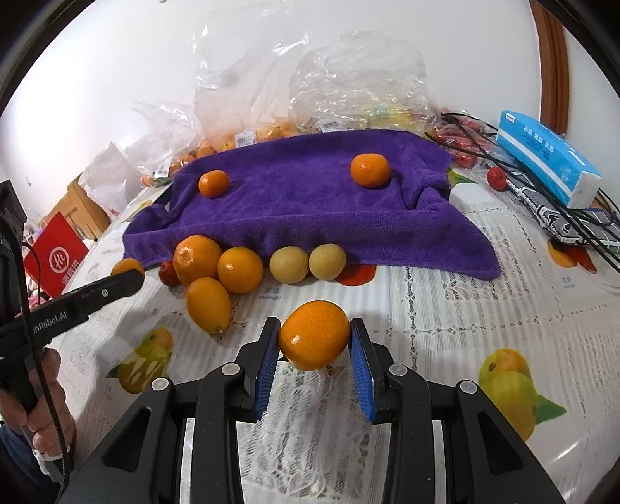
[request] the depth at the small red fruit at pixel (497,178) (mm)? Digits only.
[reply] 200
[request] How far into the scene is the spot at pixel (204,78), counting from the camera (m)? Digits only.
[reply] 0.20
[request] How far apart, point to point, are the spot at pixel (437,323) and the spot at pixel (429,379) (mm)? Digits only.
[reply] 36
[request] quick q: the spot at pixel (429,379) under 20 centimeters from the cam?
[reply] Yes.
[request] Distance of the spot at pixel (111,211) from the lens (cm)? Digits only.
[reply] 51
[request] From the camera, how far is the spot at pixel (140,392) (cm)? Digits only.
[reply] 12
